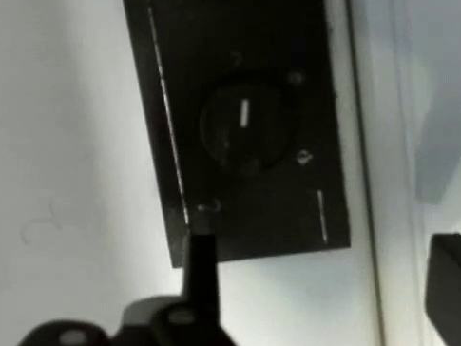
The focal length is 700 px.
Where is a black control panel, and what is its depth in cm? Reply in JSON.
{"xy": [257, 20], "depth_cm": 17.4}
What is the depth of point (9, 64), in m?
0.160
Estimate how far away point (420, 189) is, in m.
0.191
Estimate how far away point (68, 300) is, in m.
0.176
